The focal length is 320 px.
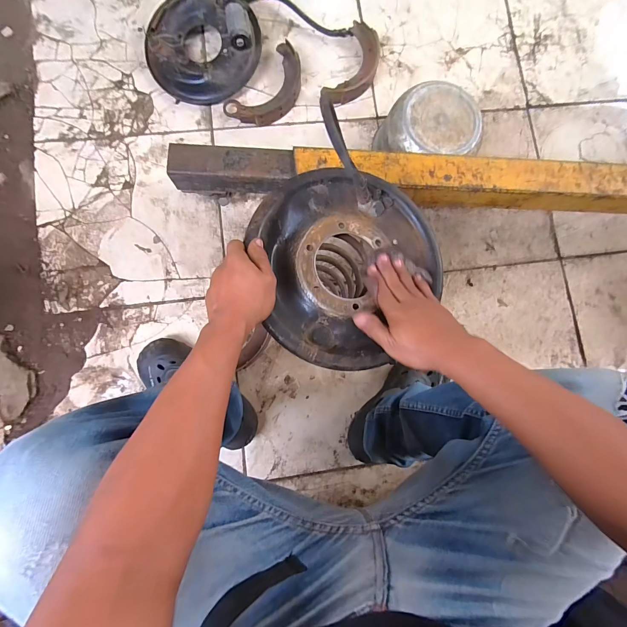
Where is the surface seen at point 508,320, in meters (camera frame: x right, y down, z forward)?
(0.458, 0.017, 0.749)

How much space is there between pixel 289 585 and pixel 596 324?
2.850 ft

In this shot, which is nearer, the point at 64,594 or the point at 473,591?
the point at 64,594

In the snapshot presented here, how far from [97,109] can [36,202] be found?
0.258 m

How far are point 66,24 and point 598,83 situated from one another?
130.6 cm

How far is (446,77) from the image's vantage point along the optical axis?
80.2 cm

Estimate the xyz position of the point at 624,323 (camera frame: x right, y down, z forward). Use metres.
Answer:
(0.747, 0.024, 0.768)

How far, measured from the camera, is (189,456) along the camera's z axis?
243 mm

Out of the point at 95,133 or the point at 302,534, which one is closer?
the point at 302,534

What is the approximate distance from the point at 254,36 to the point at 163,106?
10.27 inches

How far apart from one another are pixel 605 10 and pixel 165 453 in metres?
1.391

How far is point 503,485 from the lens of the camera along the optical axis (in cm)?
32.9

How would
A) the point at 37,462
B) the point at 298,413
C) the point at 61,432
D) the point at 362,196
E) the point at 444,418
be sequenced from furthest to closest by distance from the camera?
the point at 298,413 > the point at 444,418 > the point at 362,196 > the point at 61,432 > the point at 37,462

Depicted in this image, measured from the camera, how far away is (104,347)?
0.691 m

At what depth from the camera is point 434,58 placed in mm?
801

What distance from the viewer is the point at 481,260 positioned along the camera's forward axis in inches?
30.23

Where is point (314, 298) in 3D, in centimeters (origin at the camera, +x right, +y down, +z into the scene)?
(0.1, -1.9, 41.1)

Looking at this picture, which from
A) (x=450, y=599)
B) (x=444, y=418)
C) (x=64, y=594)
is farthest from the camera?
(x=444, y=418)

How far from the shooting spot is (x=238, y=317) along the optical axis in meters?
0.331

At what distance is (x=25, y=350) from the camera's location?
26.68 inches

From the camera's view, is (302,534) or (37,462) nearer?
(37,462)

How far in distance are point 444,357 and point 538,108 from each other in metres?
0.859

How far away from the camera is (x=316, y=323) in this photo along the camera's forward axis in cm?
41.8
